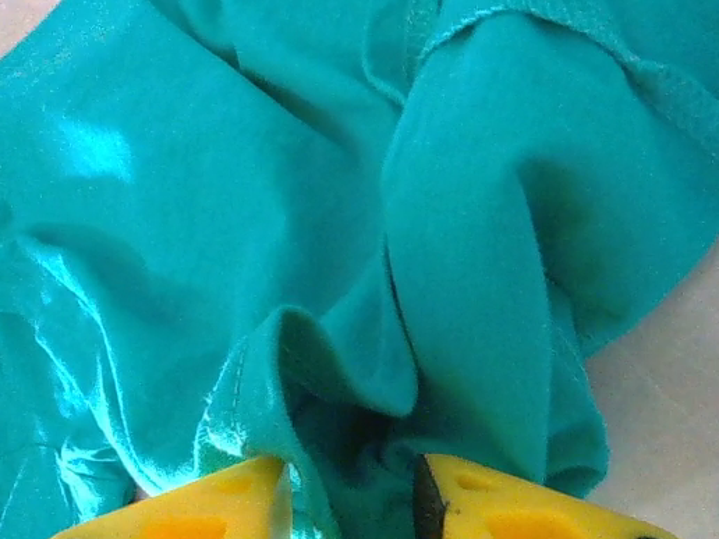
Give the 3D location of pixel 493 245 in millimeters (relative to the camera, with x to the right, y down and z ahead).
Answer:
(23, -4, 96)

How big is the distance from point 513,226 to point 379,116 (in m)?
0.067

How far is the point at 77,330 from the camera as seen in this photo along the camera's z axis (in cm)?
22.2

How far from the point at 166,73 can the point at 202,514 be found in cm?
15.8

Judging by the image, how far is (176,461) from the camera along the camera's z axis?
144 mm

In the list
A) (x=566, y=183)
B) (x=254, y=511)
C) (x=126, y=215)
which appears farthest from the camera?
(x=126, y=215)

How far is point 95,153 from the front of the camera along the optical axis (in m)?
0.200

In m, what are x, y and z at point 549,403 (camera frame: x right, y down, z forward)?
(0.036, 0.025, 0.103)

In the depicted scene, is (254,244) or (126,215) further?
(126,215)

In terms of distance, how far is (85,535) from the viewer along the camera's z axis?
6.4 cm

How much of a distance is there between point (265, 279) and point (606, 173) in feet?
0.288

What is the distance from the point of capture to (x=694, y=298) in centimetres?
11.2

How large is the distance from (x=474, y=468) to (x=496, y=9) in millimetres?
84

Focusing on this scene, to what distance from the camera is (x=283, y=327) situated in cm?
9.0

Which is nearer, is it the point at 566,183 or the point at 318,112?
the point at 566,183

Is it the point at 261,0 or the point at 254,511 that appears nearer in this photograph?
the point at 254,511

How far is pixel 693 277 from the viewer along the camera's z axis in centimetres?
11.2

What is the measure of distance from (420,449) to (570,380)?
0.103ft

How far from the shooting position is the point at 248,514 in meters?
0.069

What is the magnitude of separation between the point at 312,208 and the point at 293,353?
0.067m

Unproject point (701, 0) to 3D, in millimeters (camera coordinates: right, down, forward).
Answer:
(65, -51, 106)

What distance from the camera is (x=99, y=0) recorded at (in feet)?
0.709

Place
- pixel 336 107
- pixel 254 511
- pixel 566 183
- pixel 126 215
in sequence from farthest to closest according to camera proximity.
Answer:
pixel 126 215
pixel 336 107
pixel 566 183
pixel 254 511
